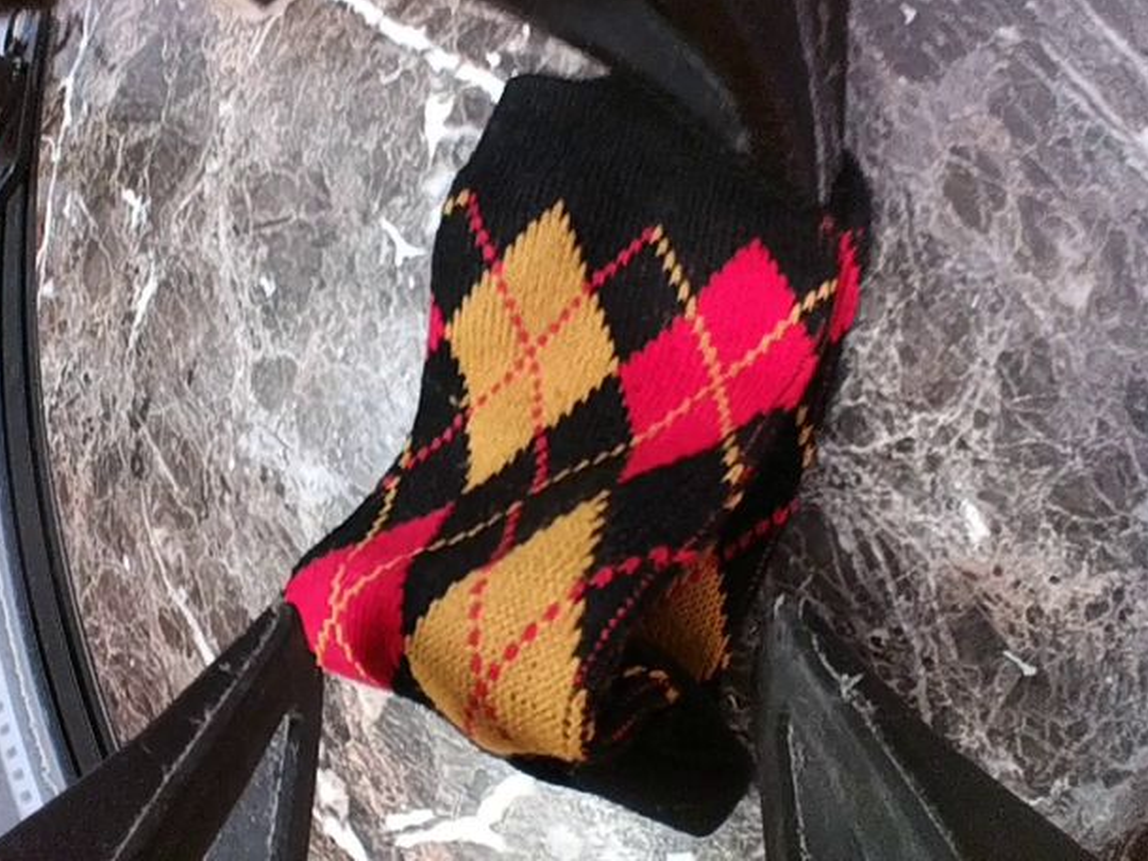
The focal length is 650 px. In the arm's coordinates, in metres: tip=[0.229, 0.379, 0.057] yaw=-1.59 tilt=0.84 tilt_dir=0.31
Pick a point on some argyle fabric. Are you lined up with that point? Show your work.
Argyle fabric: pixel (544, 576)
Going straight down, the gripper lands at: (541, 640)
Error right in the picture ≈ 0.001 m
Error up in the picture ≈ 0.009 m
Picture right, in the arm's axes = (cos(yaw), sin(yaw)) = (cos(-1.59), sin(-1.59)) = (-0.019, -1.000)
Picture up, in the arm's axes = (-sin(yaw), cos(yaw)) = (1.000, -0.019)
Move = error right × picture right + error up × picture up = 0.001 × (-0.019, -1.000) + 0.009 × (1.000, -0.019) = (0.009, -0.001) m
New position = tip + move = (0.229, 0.379) + (0.009, -0.001) = (0.238, 0.378) m
Distance to move = √(0.009² + (-0.001)²) = 0.009 m
Lined up (within 0.02 m)? 0.009 < 0.02, so yes
